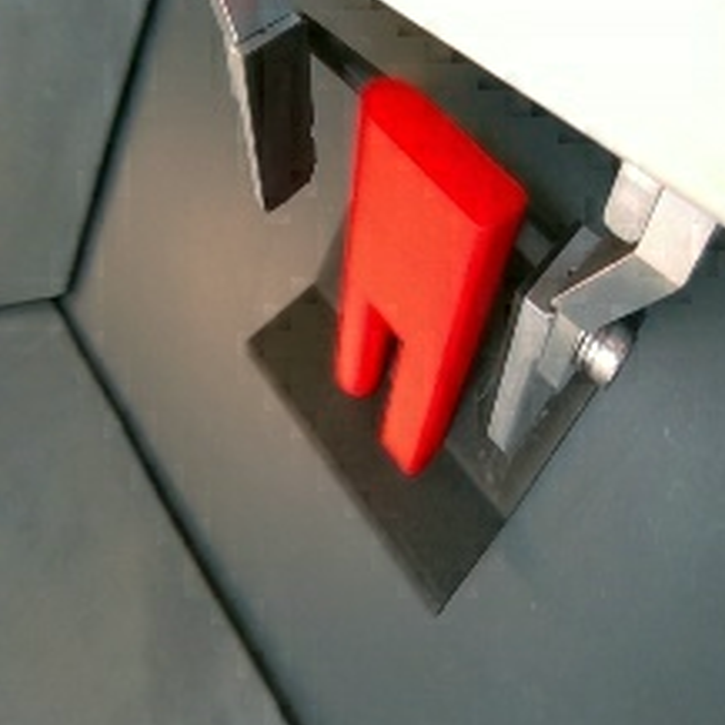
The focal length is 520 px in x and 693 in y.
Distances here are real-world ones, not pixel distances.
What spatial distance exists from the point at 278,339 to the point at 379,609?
108mm

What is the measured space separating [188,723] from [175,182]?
227mm

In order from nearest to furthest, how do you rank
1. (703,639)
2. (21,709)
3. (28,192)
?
(703,639) < (21,709) < (28,192)

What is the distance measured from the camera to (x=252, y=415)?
0.935 ft

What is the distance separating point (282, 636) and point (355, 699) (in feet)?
0.162

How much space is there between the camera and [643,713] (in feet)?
0.621

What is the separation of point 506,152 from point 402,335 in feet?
0.253

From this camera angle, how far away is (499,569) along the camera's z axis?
0.216m

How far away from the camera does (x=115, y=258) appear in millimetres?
342

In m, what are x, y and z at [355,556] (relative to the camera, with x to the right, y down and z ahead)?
(-0.003, 0.071, 0.254)

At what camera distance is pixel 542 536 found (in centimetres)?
20.6

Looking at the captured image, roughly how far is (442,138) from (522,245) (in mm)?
64

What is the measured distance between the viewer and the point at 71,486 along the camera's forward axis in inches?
12.65

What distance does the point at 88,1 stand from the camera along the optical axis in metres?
0.300

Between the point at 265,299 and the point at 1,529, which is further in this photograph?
the point at 1,529

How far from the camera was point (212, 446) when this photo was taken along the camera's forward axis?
30.3 centimetres

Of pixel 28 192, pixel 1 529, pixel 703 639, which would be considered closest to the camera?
pixel 703 639

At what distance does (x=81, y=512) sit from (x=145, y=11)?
22.8cm

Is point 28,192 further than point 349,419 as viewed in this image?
Yes

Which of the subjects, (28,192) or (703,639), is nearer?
(703,639)

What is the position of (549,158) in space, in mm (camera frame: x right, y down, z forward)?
(71, -58, 198)

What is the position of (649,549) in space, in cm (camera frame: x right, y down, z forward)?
(10.4, 5.1, 18.6)

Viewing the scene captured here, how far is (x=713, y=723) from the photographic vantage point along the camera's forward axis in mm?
178
